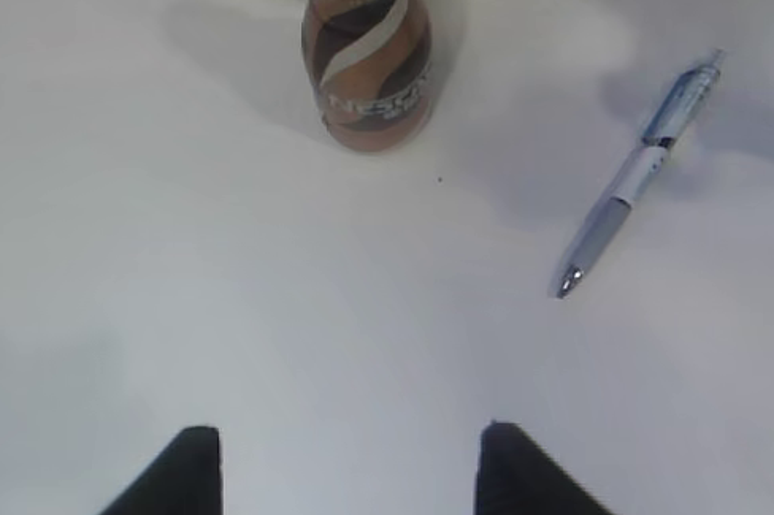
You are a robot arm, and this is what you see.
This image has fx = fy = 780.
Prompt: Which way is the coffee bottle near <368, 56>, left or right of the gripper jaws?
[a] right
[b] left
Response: [a]

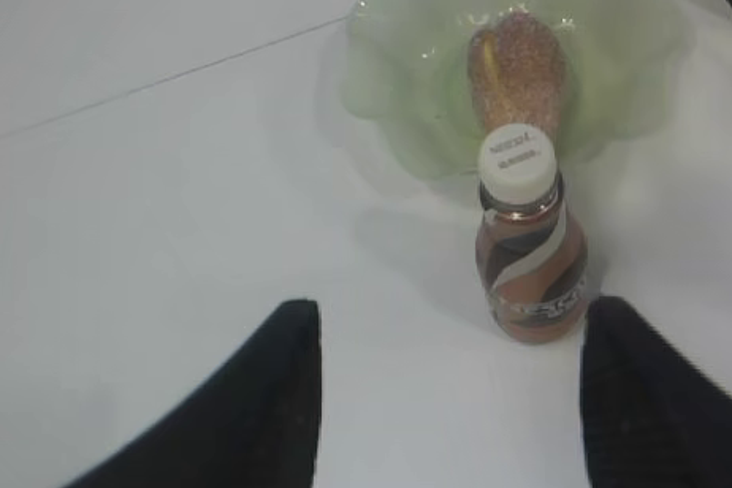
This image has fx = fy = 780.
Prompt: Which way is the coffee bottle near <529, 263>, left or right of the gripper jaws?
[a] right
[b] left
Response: [a]

